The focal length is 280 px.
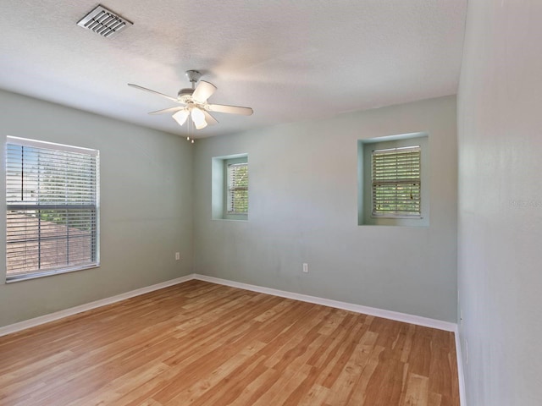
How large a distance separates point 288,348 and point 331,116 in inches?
111

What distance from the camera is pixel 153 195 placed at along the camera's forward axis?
14.6 feet

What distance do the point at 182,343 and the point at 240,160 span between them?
3104 millimetres

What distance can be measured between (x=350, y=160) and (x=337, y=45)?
1736 millimetres

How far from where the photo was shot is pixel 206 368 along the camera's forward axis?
7.67 ft

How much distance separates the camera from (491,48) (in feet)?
2.98

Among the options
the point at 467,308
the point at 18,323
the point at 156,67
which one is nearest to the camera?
the point at 467,308

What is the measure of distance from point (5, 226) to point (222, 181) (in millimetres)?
2971

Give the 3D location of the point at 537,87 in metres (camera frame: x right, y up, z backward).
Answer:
(0.44, 0.19, -0.47)

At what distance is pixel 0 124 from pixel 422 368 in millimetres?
4608

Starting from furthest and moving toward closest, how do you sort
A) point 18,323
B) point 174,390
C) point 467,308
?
1. point 18,323
2. point 174,390
3. point 467,308

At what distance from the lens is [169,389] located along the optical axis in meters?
2.06

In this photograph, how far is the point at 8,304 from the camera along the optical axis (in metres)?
2.95

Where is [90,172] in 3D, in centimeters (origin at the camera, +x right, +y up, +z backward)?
(-236, 39, -369)

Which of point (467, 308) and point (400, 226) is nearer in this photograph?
point (467, 308)

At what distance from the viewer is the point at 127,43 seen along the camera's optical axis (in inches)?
81.7

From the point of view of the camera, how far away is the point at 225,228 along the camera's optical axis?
4789 mm

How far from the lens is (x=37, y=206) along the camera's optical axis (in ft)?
10.5

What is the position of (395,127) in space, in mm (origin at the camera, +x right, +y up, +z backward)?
(1469, 897, -3338)

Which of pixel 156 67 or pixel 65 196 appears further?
pixel 65 196

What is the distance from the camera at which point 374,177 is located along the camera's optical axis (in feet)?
12.2

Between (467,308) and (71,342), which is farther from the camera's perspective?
(71,342)

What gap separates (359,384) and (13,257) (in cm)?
362
